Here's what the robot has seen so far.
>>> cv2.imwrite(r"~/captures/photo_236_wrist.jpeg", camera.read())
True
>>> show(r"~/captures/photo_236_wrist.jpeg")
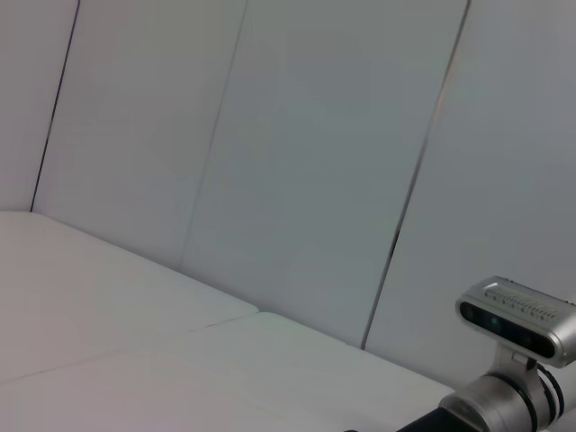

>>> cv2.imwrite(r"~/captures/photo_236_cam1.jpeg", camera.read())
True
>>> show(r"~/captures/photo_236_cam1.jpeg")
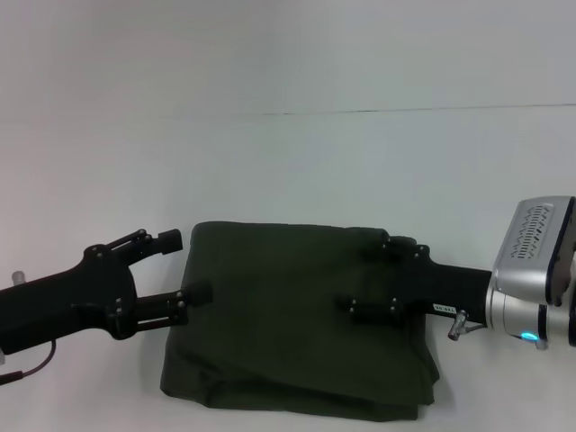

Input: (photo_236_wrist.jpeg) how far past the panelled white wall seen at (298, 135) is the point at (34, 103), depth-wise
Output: Relative to the panelled white wall seen at (298, 135), the point at (34, 103) is further back by 16.5cm.
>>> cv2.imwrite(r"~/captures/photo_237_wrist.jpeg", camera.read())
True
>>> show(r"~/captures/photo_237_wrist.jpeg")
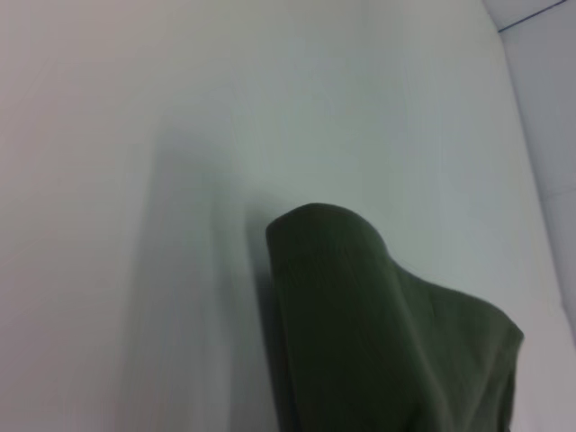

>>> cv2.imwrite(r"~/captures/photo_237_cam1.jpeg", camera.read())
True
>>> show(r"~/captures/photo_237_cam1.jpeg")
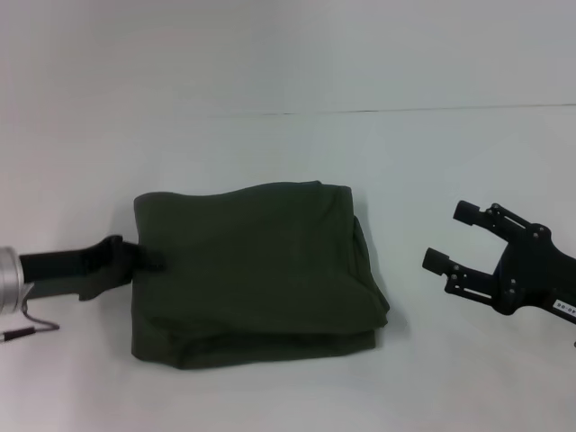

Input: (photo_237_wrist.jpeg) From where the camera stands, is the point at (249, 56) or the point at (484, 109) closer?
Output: Of the point at (249, 56) and the point at (484, 109), the lower depth value goes to the point at (249, 56).
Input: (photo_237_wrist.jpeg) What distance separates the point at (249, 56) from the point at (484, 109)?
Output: The distance of the point at (249, 56) from the point at (484, 109) is about 56.3cm.
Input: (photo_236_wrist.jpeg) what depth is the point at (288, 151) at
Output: The point at (288, 151) has a depth from the camera of 94.6cm.
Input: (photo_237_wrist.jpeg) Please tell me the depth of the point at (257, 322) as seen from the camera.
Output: The z-distance from the camera to the point at (257, 322) is 22.3cm.
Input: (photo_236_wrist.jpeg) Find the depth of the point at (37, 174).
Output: The camera sees the point at (37, 174) at a depth of 115.6cm.
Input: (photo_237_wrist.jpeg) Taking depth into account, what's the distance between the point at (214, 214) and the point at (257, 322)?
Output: The Euclidean distance from the point at (214, 214) to the point at (257, 322) measures 4.8cm.
